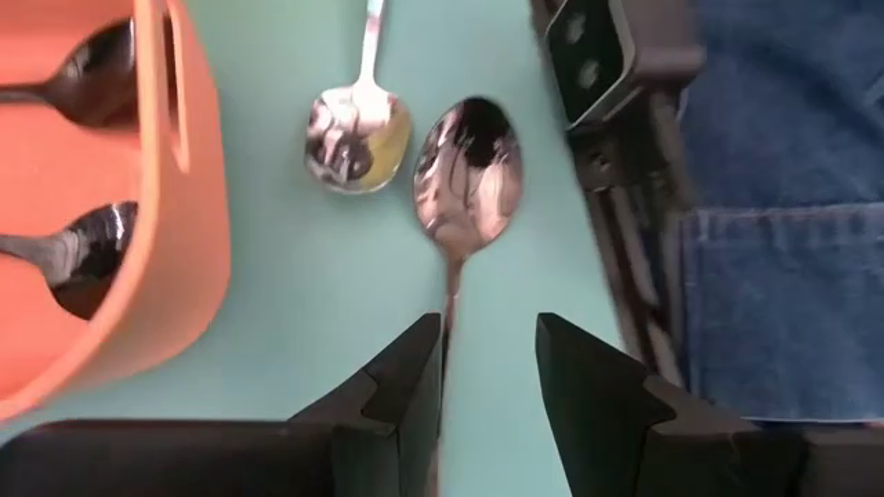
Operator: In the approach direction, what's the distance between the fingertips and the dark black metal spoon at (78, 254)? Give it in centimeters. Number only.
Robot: 3.8
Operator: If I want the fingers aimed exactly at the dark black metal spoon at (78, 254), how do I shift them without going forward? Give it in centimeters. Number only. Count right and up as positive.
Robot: -13.0, 0.6
